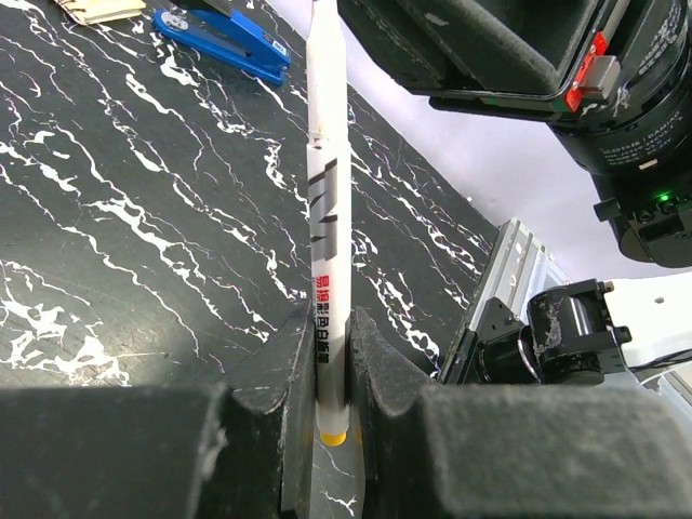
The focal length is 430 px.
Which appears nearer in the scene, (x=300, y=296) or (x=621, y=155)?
(x=621, y=155)

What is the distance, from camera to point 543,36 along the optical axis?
110 mm

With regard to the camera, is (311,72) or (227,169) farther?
(227,169)

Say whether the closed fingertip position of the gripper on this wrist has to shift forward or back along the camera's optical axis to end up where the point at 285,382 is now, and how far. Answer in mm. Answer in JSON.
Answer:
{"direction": "back", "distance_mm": 66}

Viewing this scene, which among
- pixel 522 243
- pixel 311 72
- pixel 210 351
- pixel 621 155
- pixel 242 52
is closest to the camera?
pixel 311 72

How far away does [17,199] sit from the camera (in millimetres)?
297

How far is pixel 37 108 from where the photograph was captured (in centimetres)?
33.7

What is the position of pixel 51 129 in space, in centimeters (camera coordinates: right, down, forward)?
(-23.0, -10.7, 33.6)

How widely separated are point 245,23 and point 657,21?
17.63 inches

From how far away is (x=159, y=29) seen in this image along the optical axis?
1.476 feet

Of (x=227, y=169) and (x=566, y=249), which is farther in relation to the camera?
(x=566, y=249)

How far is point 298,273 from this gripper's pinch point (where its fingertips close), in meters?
0.25

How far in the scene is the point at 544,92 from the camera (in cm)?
11.0

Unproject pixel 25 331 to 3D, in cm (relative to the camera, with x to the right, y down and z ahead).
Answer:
(-19.6, 4.3, 26.2)

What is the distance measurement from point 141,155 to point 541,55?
0.34 meters

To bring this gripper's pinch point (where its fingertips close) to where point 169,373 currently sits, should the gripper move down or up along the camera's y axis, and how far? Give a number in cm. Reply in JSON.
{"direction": "down", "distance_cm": 5.9}

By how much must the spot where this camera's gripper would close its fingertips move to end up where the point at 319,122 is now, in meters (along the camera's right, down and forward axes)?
(-0.002, -0.049, -0.058)

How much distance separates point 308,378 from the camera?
10.4 cm

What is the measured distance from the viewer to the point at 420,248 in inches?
20.22

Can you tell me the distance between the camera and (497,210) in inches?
26.06

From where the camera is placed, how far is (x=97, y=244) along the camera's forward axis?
312 millimetres

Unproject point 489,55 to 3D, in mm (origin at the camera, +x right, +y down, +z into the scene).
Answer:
(37, -51, 103)

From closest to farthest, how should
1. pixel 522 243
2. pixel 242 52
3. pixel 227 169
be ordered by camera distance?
pixel 227 169 < pixel 242 52 < pixel 522 243

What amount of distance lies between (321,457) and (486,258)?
0.37 metres

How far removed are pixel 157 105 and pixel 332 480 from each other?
36.8 cm

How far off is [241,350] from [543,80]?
0.933ft

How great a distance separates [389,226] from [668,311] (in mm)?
276
